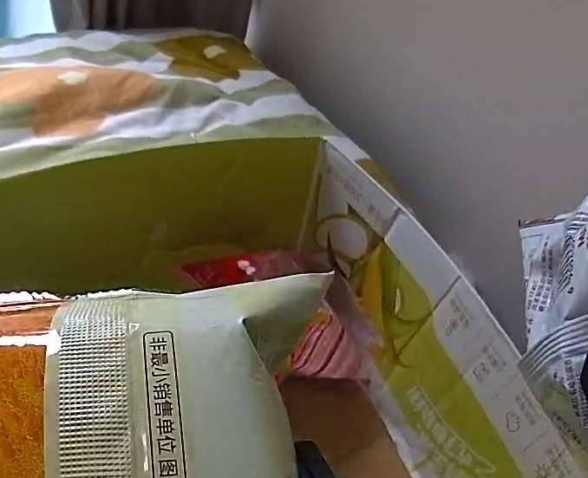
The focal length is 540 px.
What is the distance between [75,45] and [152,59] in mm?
181

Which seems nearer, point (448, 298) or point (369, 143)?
point (448, 298)

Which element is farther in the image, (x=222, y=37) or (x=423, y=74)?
(x=222, y=37)

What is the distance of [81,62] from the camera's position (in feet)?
3.195

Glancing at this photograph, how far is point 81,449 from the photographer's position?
0.080m

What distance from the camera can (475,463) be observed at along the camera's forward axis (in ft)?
0.924

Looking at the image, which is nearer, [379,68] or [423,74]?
[423,74]

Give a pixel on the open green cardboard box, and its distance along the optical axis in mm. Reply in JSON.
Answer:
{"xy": [439, 380], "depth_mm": 305}

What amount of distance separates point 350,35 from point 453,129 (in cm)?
33.4

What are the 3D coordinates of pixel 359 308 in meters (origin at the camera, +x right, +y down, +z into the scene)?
(0.045, 0.045, 0.361)

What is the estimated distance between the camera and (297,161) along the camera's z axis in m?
0.371

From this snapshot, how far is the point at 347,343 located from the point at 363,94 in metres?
0.867

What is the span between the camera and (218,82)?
3.422ft

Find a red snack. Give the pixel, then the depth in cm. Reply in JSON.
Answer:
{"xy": [239, 267], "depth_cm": 32.3}

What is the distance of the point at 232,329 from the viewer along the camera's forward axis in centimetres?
10.3

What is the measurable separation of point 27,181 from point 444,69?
817mm

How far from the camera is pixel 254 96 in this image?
100.7 cm

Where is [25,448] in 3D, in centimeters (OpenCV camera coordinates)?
(-4.5, 3.6, 7.8)

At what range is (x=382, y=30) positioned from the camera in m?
1.018
